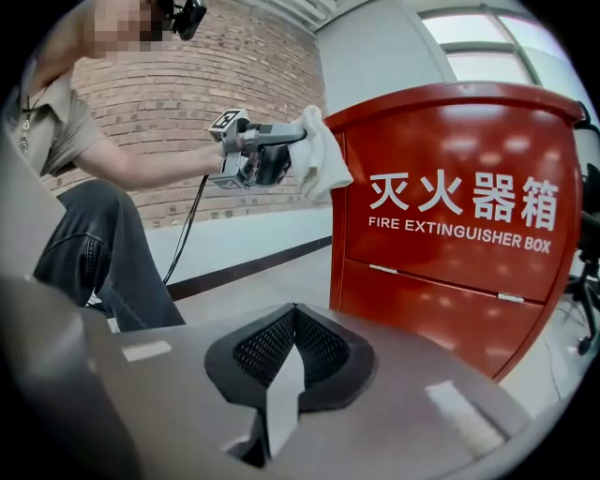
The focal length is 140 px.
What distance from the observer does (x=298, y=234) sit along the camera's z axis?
1.029 metres

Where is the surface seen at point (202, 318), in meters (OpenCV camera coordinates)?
(-0.367, 0.317, 0.448)

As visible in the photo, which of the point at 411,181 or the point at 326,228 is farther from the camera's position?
the point at 326,228

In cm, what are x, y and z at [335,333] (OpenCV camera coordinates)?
(2.1, 5.4, 6.9)

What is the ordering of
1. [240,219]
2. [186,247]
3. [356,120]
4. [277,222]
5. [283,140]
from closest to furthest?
[356,120]
[283,140]
[186,247]
[240,219]
[277,222]

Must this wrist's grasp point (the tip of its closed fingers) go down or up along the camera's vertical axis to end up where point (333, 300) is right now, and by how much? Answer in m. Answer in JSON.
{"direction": "down", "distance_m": 0.066}

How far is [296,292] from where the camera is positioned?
2.051 feet

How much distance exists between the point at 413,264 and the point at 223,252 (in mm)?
756

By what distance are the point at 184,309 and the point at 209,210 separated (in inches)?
18.93

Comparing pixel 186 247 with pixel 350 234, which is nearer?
pixel 350 234

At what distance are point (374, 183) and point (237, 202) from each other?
0.727m

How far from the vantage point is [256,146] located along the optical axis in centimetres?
22.2

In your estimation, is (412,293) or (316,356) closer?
(316,356)

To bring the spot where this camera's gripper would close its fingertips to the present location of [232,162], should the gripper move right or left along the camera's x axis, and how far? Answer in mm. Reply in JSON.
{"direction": "left", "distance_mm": 105}

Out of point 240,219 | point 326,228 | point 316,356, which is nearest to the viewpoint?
point 316,356

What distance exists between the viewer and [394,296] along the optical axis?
16.4cm

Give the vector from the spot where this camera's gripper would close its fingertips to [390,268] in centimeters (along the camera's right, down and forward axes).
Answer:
(13.0, -1.1, 5.8)

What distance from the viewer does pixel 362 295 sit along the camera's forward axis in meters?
0.203

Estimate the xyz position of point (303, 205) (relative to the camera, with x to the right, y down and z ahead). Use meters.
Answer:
(0.051, -0.239, 1.073)

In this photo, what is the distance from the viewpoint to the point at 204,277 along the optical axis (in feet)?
2.028

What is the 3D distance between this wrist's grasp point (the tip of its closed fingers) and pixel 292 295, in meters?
0.543

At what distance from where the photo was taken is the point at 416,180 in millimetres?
123

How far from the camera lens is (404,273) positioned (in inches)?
5.93

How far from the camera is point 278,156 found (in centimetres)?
24.4

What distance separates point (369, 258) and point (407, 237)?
2.29 inches

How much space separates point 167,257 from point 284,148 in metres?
0.681

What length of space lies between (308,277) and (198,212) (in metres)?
0.663
